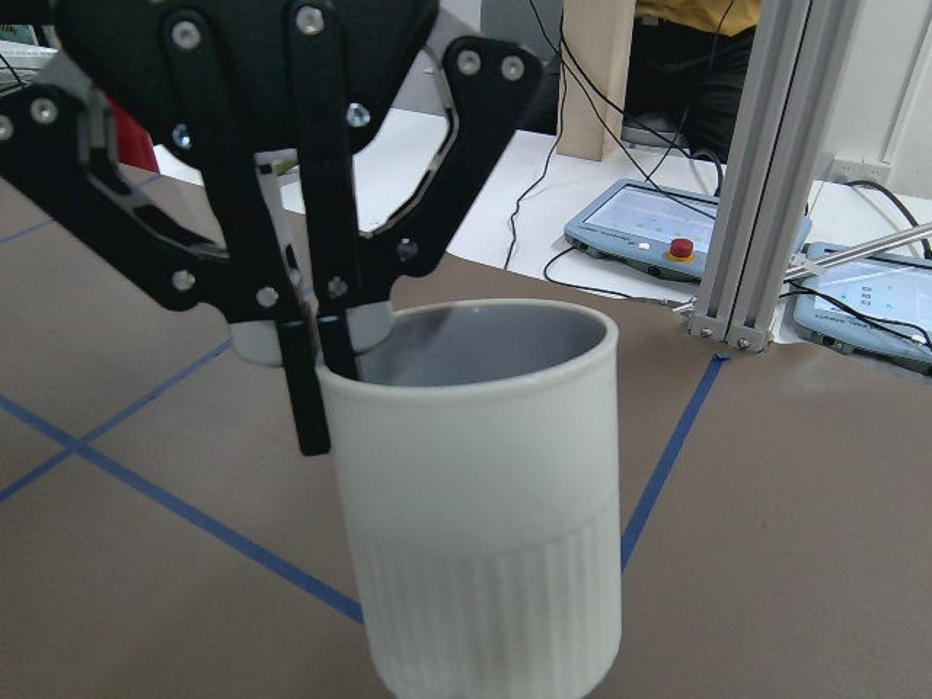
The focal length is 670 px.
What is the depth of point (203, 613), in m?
0.400
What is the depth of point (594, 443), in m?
0.164
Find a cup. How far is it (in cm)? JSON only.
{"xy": [474, 433], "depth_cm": 14.8}
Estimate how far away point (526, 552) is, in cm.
15.9
